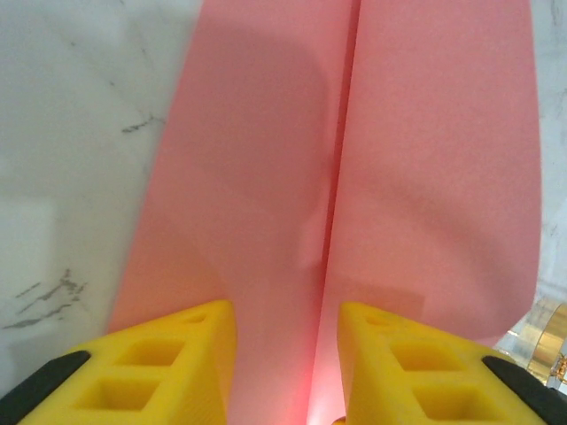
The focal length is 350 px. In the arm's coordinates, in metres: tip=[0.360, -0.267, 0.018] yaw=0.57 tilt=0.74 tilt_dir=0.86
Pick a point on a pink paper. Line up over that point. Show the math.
Pink paper: pixel (436, 236)
Where the gripper would land: (271, 309)
Gap right in the picture ≈ 0.039 m
Gap up in the picture ≈ 0.020 m
Picture right, in the arm's axes = (cos(yaw), sin(yaw)) = (cos(0.57), sin(0.57)) = (0.842, 0.540)
Picture up, in the arm's axes = (-sin(yaw), cos(yaw)) = (-0.540, 0.842)
Move = gap right × picture right + gap up × picture up = 0.039 × (0.842, 0.540) + 0.020 × (-0.540, 0.842) = (0.022, 0.038) m
New position = tip + move = (0.360, -0.267) + (0.022, 0.038) = (0.382, -0.229) m
Distance to move = √(0.022² + 0.038²) = 0.044 m
Already lined up (within 0.02 m)? 0.044 ≥ 0.02, so no
